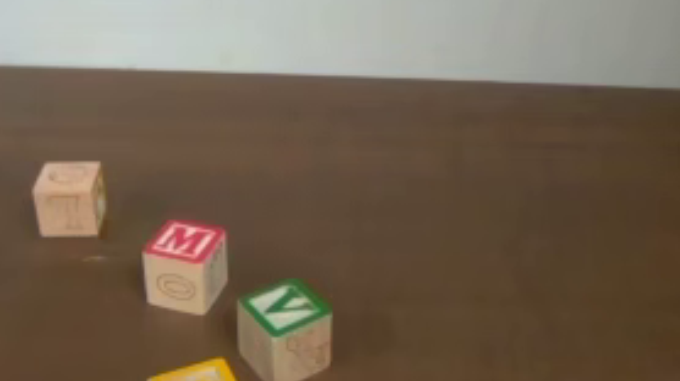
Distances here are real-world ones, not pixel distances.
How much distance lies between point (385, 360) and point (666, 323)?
0.461 feet

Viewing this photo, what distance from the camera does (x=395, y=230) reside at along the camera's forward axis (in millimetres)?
443

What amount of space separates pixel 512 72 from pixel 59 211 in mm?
365

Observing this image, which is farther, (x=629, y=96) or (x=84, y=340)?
(x=629, y=96)

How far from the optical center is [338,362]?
0.351m

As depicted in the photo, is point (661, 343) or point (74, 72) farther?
point (74, 72)

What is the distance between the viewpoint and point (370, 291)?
39.5 centimetres

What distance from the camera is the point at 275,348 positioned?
12.70 inches

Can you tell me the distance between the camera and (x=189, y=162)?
50.1cm

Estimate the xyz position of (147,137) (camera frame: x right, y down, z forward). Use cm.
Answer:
(-12.8, -3.5, 52.5)

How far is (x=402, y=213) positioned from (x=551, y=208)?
0.294 feet

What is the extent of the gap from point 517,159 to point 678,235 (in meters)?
0.112

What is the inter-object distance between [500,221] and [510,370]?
12.1 cm

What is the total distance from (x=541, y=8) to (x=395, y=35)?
0.366 feet

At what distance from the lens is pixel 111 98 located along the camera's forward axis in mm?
575

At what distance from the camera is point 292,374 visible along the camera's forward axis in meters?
0.336

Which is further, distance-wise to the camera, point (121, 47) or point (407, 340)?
point (121, 47)

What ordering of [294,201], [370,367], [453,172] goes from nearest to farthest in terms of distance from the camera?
1. [370,367]
2. [294,201]
3. [453,172]

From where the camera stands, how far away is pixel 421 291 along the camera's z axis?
397mm

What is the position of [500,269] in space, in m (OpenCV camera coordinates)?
(0.083, 0.041, 0.416)

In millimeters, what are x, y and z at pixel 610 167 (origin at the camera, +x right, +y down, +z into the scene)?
(174, -15, 515)

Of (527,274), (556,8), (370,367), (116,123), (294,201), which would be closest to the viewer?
(370,367)

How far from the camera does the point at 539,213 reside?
1.525 feet
